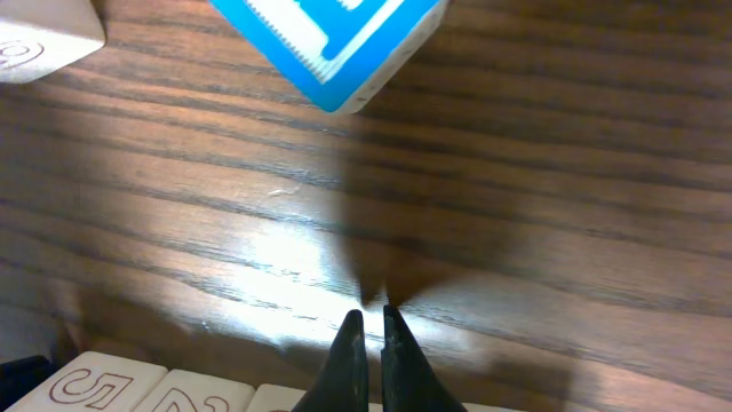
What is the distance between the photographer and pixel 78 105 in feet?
0.333

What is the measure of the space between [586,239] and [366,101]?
65 mm

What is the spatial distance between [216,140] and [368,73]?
5.6cm

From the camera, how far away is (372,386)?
11.2 centimetres

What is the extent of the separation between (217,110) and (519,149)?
7.8 centimetres

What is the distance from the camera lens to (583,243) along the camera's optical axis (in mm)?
94

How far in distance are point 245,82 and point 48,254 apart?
0.279 ft

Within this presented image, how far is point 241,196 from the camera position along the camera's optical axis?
0.102m

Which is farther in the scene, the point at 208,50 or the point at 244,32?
the point at 208,50

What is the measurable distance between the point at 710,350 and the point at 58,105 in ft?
0.615

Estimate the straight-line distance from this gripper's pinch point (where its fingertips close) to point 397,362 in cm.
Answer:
3.0

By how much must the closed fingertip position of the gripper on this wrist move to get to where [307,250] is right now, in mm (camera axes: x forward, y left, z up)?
(9, 15, 22)

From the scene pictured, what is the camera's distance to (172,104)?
0.323ft

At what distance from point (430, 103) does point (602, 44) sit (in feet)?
0.131

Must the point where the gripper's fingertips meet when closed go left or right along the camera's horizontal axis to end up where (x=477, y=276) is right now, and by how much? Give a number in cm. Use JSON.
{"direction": "right", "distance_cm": 3.1}

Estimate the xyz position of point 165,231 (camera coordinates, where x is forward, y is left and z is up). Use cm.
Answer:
(10.8, 5.8, -0.8)

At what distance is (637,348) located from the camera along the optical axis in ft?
0.324

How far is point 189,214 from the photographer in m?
0.106

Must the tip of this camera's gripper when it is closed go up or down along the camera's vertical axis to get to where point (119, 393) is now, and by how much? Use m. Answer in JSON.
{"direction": "down", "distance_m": 0.020}

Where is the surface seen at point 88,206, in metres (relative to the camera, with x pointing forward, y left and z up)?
(0.109, 0.081, -0.001)

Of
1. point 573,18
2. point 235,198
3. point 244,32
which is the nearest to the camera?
point 244,32

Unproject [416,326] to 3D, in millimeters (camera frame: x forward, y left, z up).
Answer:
(105, -15, -35)

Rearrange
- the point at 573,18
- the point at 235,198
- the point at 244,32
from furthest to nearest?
the point at 235,198
the point at 573,18
the point at 244,32

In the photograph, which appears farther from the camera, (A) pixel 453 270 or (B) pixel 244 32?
(A) pixel 453 270

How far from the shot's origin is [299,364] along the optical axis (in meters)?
0.113

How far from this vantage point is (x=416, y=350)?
7.1 cm

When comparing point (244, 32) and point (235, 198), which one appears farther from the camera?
point (235, 198)
